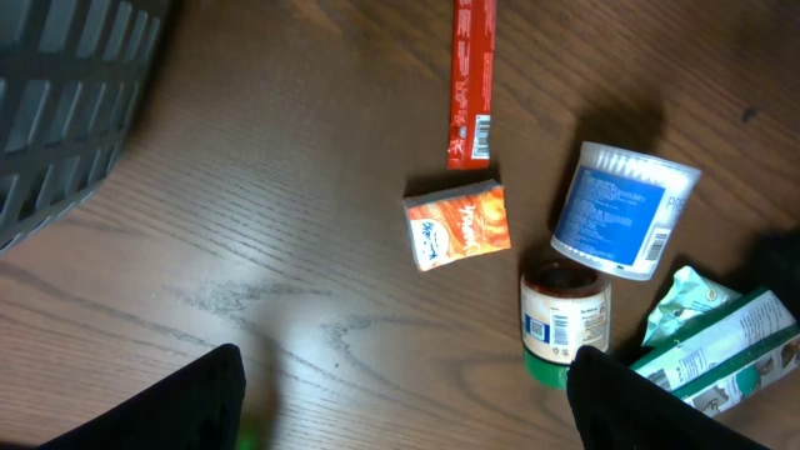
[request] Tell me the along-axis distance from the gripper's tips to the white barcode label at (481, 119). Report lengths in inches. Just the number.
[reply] 9.1
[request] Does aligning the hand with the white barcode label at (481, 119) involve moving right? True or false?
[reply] true
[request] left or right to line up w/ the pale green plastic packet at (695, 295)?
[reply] right
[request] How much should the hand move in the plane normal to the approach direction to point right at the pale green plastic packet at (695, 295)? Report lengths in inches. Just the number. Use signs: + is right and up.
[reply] [10.4, -5.7]
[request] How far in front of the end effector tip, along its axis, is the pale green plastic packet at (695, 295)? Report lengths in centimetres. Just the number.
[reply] 22.8
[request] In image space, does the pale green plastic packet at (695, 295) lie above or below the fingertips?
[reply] above
